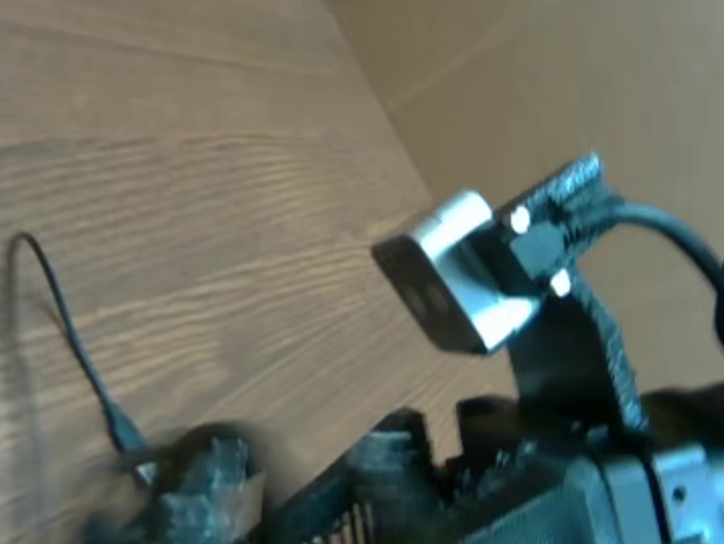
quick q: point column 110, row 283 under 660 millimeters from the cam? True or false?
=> true
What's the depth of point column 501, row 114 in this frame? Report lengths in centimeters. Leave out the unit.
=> 88.9
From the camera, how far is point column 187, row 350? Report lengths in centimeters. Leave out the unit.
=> 43.5
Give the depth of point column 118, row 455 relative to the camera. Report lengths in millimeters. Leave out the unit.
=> 357
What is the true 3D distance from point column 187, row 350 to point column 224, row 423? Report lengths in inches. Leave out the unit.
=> 2.1
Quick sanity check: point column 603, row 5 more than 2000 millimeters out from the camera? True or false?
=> false
